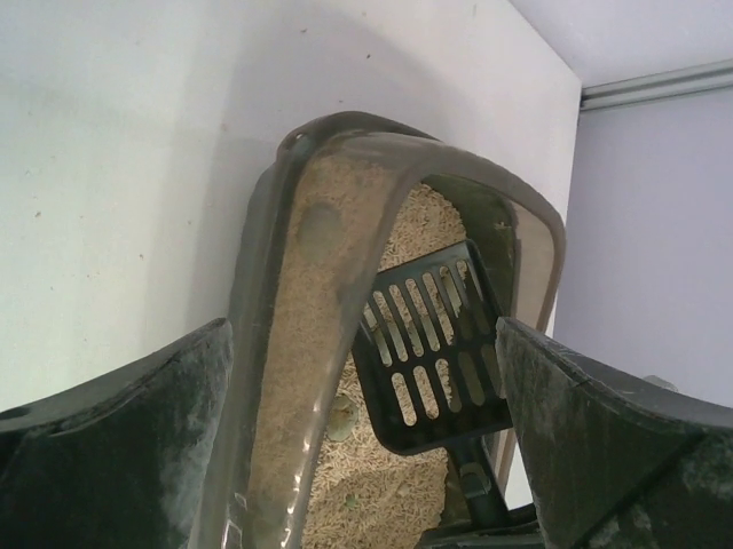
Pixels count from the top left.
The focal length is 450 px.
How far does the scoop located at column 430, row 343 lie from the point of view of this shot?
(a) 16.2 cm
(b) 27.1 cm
b
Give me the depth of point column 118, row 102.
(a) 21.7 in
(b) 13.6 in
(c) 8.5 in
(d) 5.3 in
c
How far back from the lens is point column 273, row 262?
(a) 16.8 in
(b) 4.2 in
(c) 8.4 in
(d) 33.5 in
c
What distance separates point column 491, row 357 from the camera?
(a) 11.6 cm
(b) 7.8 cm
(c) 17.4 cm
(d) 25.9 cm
d
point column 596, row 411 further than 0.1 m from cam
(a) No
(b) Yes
a
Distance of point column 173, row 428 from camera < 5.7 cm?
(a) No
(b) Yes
a
